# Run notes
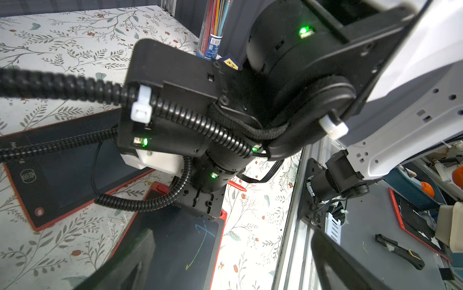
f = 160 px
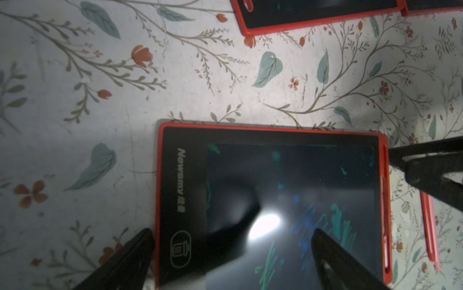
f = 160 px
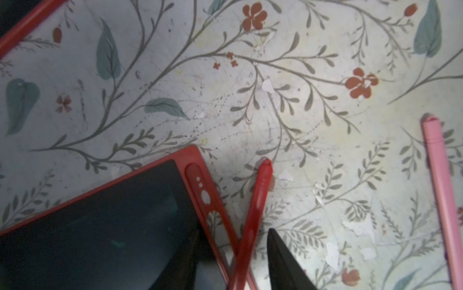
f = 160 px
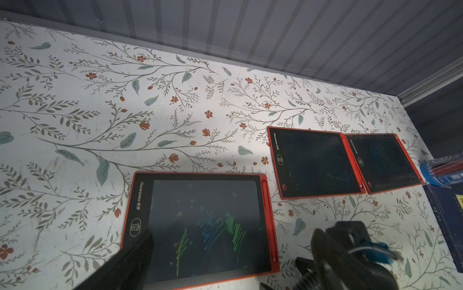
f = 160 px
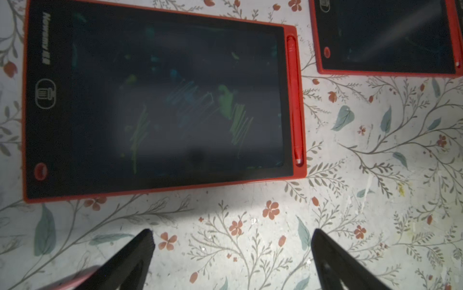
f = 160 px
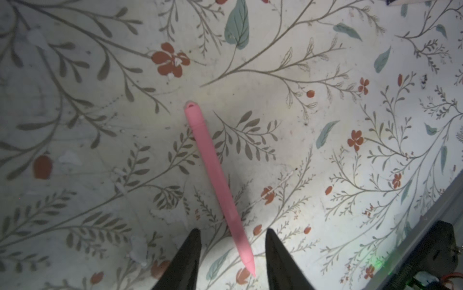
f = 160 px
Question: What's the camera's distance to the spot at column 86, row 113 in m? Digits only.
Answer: 0.081

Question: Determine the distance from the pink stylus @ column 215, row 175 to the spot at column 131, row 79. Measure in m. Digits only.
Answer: 0.068

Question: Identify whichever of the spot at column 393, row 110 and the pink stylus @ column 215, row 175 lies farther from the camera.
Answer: spot at column 393, row 110

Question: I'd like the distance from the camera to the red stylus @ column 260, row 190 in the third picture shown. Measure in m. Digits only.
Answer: 0.099

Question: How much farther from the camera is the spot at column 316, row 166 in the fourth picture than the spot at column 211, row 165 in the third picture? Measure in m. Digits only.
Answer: 0.245

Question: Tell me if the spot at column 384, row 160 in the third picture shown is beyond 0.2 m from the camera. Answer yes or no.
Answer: No

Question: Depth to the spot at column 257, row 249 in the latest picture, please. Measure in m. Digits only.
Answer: 0.118

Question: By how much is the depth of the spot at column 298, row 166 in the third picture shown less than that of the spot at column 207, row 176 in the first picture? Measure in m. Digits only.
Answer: 0.068

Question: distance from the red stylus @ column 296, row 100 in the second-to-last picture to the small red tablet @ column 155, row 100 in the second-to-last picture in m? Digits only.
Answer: 0.128

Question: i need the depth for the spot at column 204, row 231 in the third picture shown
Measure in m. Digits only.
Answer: 0.100

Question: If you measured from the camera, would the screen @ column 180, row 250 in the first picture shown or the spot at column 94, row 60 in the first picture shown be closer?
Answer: screen @ column 180, row 250 in the first picture shown

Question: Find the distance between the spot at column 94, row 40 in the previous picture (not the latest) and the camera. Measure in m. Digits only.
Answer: 0.125

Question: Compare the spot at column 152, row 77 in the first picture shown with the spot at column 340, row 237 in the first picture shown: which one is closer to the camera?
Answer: spot at column 152, row 77 in the first picture shown

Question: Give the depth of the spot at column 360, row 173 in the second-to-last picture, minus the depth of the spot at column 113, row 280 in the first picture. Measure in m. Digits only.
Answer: 0.110

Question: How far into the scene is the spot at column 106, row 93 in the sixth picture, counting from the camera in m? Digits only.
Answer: 0.083

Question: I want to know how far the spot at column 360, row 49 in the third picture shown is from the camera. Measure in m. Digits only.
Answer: 0.097

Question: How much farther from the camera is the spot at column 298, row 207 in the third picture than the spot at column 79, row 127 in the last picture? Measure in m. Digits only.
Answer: 0.022

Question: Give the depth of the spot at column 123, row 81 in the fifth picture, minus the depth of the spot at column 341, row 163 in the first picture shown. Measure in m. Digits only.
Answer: -0.213

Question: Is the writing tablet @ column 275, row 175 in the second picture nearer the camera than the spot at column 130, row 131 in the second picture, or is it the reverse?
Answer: spot at column 130, row 131 in the second picture

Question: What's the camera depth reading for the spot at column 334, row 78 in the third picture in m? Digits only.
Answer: 0.098

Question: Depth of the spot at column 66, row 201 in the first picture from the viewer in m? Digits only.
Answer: 0.220

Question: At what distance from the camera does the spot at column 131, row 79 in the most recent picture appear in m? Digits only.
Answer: 0.086

